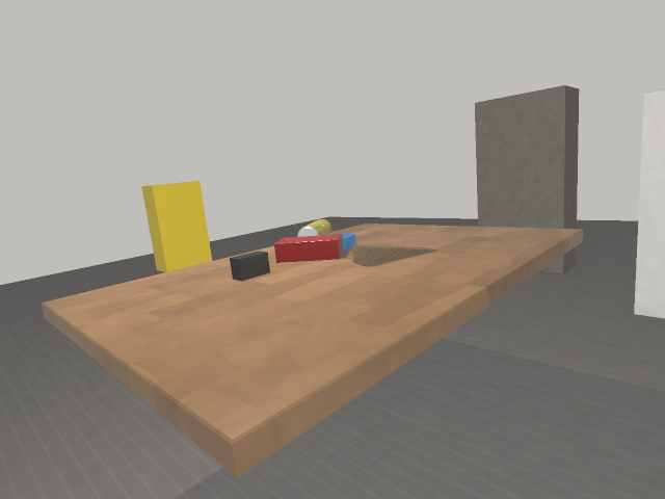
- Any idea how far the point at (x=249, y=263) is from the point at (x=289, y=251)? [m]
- 0.12 metres
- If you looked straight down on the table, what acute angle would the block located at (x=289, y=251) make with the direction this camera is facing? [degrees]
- 80°
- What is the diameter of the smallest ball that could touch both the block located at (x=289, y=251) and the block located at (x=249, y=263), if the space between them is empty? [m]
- 0.06 metres
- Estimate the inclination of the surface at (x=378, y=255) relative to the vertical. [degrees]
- 0°
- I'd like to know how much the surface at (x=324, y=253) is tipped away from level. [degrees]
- 90°
